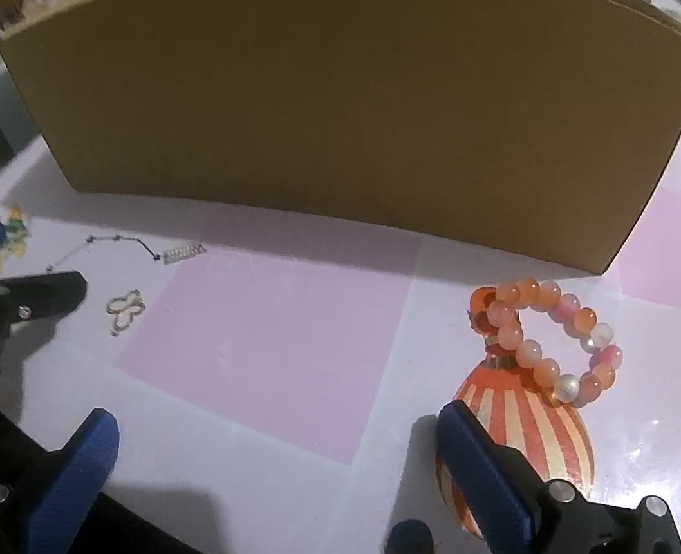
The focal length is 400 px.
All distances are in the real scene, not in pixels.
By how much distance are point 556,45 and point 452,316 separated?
0.333 feet

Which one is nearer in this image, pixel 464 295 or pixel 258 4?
pixel 258 4

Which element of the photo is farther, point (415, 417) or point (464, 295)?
point (464, 295)

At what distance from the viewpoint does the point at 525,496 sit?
0.222 feet

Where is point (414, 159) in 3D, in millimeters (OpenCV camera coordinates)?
(28, -43, 139)

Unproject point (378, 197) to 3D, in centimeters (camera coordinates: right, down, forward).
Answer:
(1.6, -3.2, 16.0)

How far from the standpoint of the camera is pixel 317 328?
0.142 m

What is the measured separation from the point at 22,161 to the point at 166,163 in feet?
0.644

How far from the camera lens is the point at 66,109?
0.490ft

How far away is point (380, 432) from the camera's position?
0.118 meters

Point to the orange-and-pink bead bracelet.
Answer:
(553, 339)

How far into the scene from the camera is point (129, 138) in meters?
0.160

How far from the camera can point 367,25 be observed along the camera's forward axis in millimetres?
101

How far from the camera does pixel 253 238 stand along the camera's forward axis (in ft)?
0.561

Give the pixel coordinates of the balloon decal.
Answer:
(517, 442)

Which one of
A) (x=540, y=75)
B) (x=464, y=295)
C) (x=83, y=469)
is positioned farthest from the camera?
(x=464, y=295)

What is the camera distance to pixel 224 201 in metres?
0.185

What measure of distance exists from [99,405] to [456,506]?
5.10 inches

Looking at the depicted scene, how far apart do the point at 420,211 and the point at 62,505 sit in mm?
156
